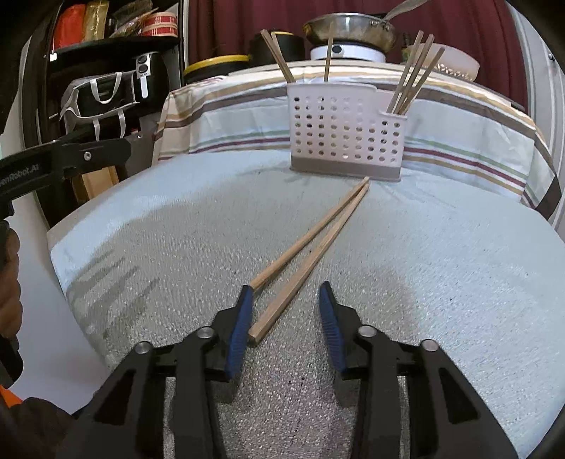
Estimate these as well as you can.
What's the camera's distance to the spot at pixel (461,267)?
Looks like 140 mm.
Which has the lower depth value, the spot at pixel (132,96) or the spot at pixel (400,351)?
The spot at pixel (400,351).
Which of these two is further from the camera: the spot at pixel (326,391), the spot at pixel (267,166)?
The spot at pixel (267,166) sits farther back.
The spot at pixel (429,106) — depth?
335 mm.
How far into the scene is the spot at pixel (356,216), counting from the camera?
Roughly 215 mm from the viewpoint.
Can you estimate how far the spot at pixel (326,391) is from the spot at pixel (356,216)?
Roughly 172 mm in a straight line.
